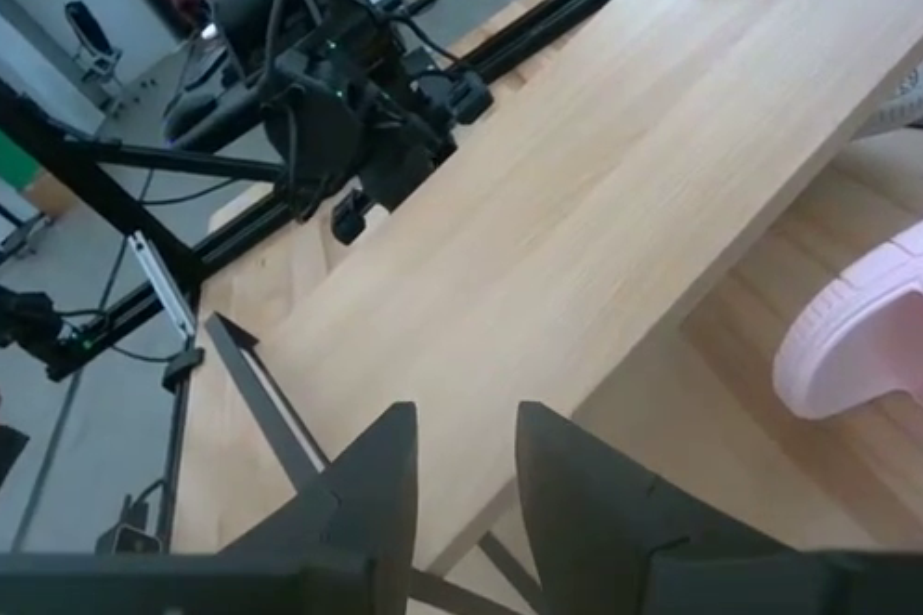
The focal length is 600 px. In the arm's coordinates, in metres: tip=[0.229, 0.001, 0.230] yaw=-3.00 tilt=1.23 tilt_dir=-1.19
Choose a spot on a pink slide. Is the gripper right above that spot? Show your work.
Pink slide: pixel (907, 329)
Spot straight below the gripper: (651, 598)
Offset right in the picture ≈ 0.113 m
Offset up in the picture ≈ 0.106 m
Picture right, in the arm's axes = (cos(yaw), sin(yaw)) = (cos(-3.00), sin(-3.00)) = (-0.990, -0.141)
Picture up, in the arm's axes = (-sin(yaw), cos(yaw)) = (0.141, -0.990)
Move = offset right × picture right + offset up × picture up = 0.113 × (-0.990, -0.141) + 0.106 × (0.141, -0.990) = (-0.097, -0.121) m
Target = tip + move = (0.229, 0.001) + (-0.097, -0.121) = (0.132, -0.120) m
Length of the move = √((-0.097)² + (-0.121)²) = 0.155 m
Lined up (within 0.02 m)? 0.155 ≥ 0.02, so no
